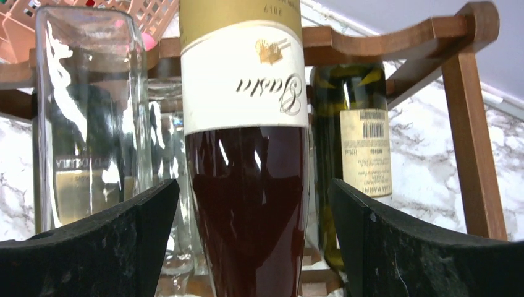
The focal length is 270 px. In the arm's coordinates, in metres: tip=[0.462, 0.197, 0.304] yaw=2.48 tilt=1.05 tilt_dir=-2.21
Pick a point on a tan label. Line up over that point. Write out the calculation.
Tan label: at (208, 15)
Spot straight below the gripper: (254, 184)
Gap right in the picture: about -0.020 m
Gap up in the picture: about 0.081 m
Picture right, in the arm's axes = (cos(yaw), sin(yaw)) = (cos(2.48), sin(2.48)) = (-0.789, 0.614)
Picture up, in the arm's axes = (-sin(yaw), cos(yaw)) = (-0.614, -0.789)
Move = gap right * picture right + gap up * picture up = -0.020 * (-0.789, 0.614) + 0.081 * (-0.614, -0.789) = (-0.034, -0.076) m
Target = tip + move = (0.462, 0.197) + (-0.034, -0.076) = (0.428, 0.121) m
Distance to move = sqrt((-0.034)^2 + (-0.076)^2) = 0.083 m
Lined up before moving (within 0.02 m)? 0.083 >= 0.02, so no
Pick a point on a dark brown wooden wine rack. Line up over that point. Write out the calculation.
Dark brown wooden wine rack: at (437, 44)
Spot straight below the gripper: (254, 184)
Gap right in the picture: about 0.131 m
Gap up in the picture: about 0.101 m
Picture right, in the arm's axes = (cos(yaw), sin(yaw)) = (cos(2.48), sin(2.48)) = (-0.789, 0.614)
Picture up, in the arm's axes = (-sin(yaw), cos(yaw)) = (-0.614, -0.789)
Move = gap right * picture right + gap up * picture up = 0.131 * (-0.789, 0.614) + 0.101 * (-0.614, -0.789) = (-0.165, 0.001) m
Target = tip + move = (0.462, 0.197) + (-0.165, 0.001) = (0.297, 0.198) m
Distance to move = sqrt((-0.165)^2 + 0.001^2) = 0.165 m
Lined up before moving (within 0.02 m)? 0.165 >= 0.02, so no
